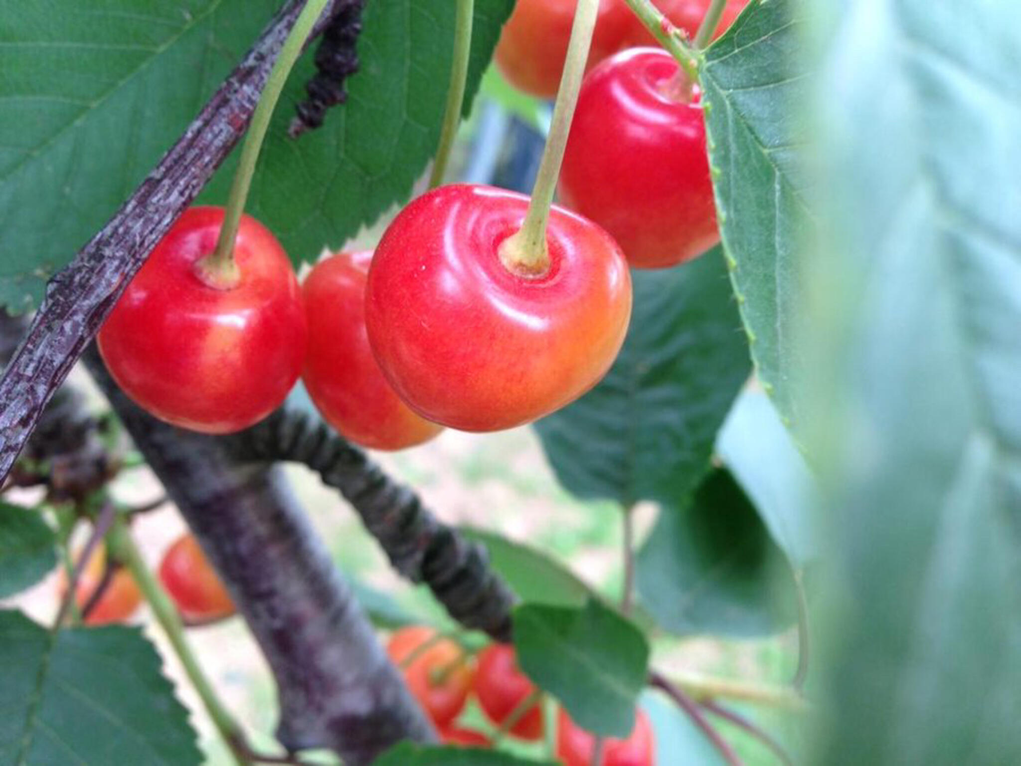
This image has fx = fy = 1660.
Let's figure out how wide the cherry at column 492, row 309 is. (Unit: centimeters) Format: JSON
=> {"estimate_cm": 2.2}
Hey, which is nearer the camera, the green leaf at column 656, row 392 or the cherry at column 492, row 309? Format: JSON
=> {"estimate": "cherry"}
